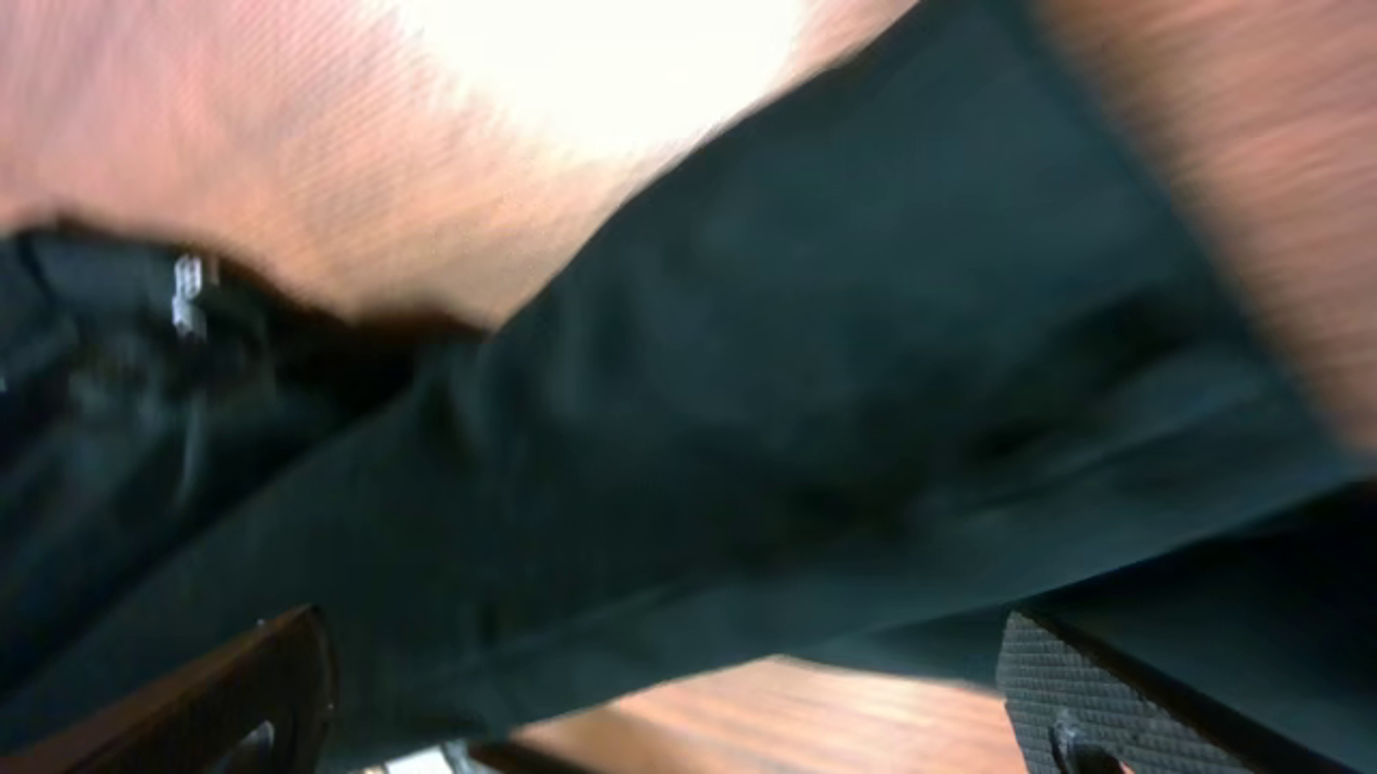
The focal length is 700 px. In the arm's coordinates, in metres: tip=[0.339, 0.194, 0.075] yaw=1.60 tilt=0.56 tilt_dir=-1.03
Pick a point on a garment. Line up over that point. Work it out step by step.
Garment: pixel (887, 390)
Where the gripper would land: (859, 344)
Gap right in the image ≈ 0.008 m
Gap up in the image ≈ -0.008 m
Image right, in the arm's axes = (cos(yaw), sin(yaw)) = (cos(1.60), sin(1.60)) = (-0.029, 1.000)
Image up, in the arm's axes = (-sin(yaw), cos(yaw)) = (-1.000, -0.029)
Move = gap right × image right + gap up × image up = 0.008 × (-0.029, 1.000) + (-0.008) × (-1.000, -0.029) = (0.008, 0.008) m
New position = tip + move = (0.339, 0.194) + (0.008, 0.008) = (0.347, 0.202) m
Distance to move = √(0.008² + 0.008²) = 0.011 m
Lined up already (within 0.02 m)? 0.011 < 0.02, so yes
